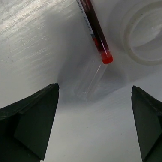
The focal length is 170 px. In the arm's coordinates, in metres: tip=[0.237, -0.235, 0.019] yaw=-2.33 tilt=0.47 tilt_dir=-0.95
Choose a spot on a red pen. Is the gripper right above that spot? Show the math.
Red pen: at (85, 13)
Going straight down, the gripper lands at: (93, 83)
Error right in the image: about -0.005 m
Error up in the image: about 0.064 m
Image right, in the arm's axes = (cos(yaw), sin(yaw)) = (cos(-2.33), sin(-2.33)) = (-0.688, -0.725)
Image up, in the arm's axes = (-sin(yaw), cos(yaw)) = (0.725, -0.688)
Move = error right * image right + error up * image up = -0.005 * (-0.688, -0.725) + 0.064 * (0.725, -0.688) = (0.050, -0.040) m
Goal = tip + move = (0.237, -0.235) + (0.050, -0.040) = (0.287, -0.275) m
Distance to move = sqrt(0.050^2 + (-0.040)^2) = 0.064 m
Lined up (within 0.02 m)? 0.064 >= 0.02, so no
